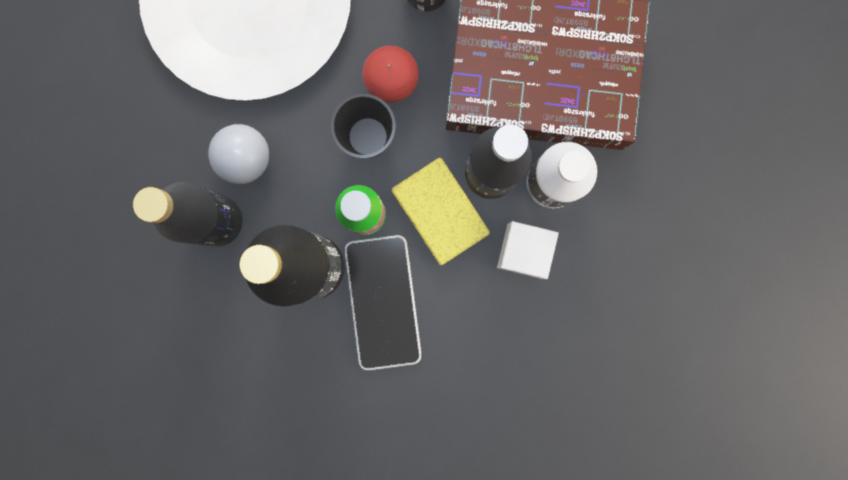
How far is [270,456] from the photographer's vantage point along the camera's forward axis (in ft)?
3.12

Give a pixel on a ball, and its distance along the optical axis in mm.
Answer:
(238, 154), 900 mm

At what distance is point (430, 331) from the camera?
957 millimetres

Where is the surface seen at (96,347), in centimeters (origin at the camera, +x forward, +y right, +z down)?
(95.8, -37.8, 12.4)

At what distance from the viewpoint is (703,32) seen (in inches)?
38.16

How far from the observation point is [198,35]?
3.174 feet

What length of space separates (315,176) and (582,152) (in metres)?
0.31

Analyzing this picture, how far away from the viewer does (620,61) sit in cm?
90.8

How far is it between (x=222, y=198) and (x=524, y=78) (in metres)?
0.35

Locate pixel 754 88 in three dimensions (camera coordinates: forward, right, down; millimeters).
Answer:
(966, 384, -176)

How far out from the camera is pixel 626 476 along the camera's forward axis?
94.9 cm

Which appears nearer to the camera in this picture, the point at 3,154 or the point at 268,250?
the point at 268,250

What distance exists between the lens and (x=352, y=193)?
2.765 feet

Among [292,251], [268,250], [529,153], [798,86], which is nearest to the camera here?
[268,250]

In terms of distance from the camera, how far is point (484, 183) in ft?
2.75

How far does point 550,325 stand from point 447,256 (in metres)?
0.15

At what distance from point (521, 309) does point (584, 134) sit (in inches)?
8.32

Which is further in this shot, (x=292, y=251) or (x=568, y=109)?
(x=568, y=109)
